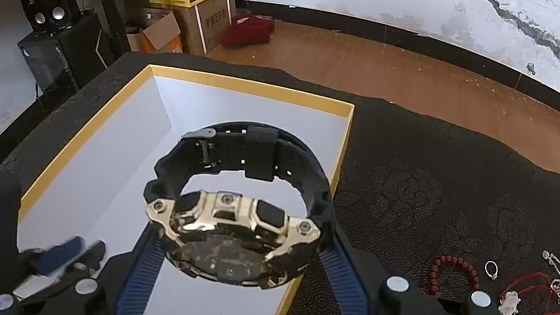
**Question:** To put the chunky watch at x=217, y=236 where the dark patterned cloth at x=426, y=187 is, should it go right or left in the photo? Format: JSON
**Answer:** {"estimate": "right"}

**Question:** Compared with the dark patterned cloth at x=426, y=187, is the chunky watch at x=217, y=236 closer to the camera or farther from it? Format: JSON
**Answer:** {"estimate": "closer"}

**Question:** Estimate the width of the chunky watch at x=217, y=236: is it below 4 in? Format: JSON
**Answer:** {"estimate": true}

